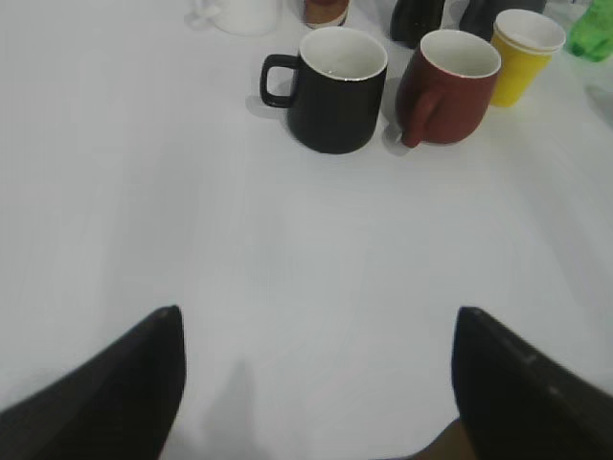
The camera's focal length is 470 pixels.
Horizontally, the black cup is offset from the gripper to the right.
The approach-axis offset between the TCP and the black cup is 306 mm.
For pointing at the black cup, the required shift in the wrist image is up.
